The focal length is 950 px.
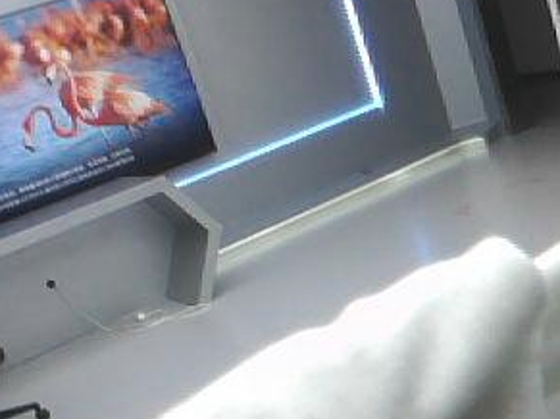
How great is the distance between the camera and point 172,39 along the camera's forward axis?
13.593ft

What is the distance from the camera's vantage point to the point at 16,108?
394.5cm

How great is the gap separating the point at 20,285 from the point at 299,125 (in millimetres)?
1435

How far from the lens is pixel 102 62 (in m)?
4.048

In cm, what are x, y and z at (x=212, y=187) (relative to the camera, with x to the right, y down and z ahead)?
(-30.2, -9.9, 430.1)

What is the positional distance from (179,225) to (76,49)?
2.974ft

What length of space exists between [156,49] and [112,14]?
0.227 metres

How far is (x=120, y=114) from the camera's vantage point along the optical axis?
4.096 metres

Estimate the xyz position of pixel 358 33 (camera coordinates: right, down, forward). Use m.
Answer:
(0.368, -0.816, 4.462)

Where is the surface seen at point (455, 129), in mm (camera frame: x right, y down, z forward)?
(866, -394, 4703)

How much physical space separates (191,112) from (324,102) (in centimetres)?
64.6

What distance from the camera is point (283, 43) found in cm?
434.3

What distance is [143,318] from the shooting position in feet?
14.322

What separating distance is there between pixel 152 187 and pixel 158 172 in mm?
126

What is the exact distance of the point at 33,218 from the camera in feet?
13.173

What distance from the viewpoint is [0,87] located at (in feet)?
12.841

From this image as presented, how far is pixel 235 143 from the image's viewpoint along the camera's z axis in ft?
14.148

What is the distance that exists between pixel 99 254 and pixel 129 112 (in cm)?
65.8
